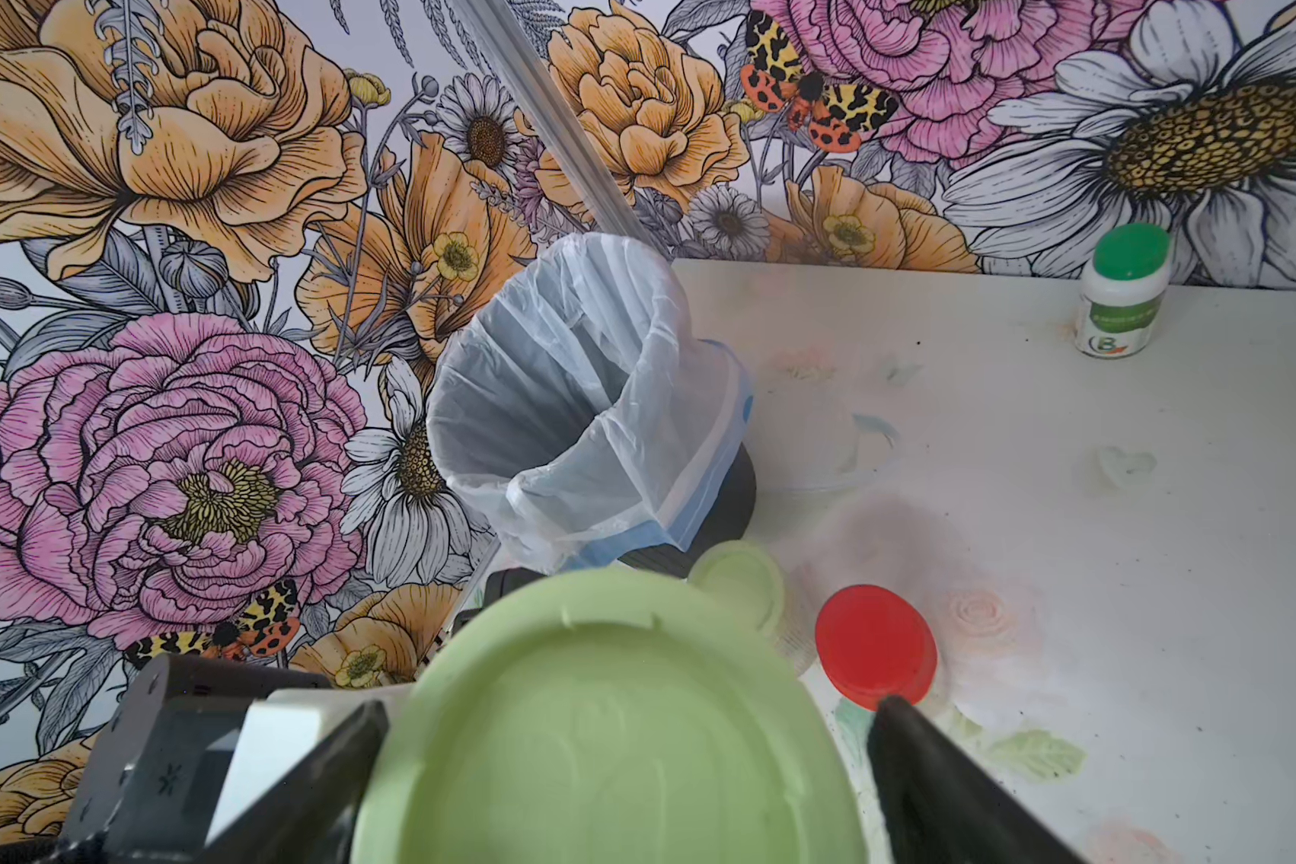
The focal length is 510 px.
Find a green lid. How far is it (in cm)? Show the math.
Pixel: (741, 584)
Edges: (707, 550), (784, 611)
Span in the image = √((784 − 707)² + (611 − 550)²) = 98 px
Physical span ≈ 6.9 cm
Distance from the camera = focal length × physical span / span in the image = 510 × 6.9 / 98 = 35.9 cm
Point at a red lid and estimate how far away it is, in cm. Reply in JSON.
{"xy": [873, 653], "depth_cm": 32.0}
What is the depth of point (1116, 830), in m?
0.321
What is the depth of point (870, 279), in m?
0.610
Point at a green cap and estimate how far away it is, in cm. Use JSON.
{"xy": [1133, 248], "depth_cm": 37.9}
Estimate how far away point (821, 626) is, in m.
0.340
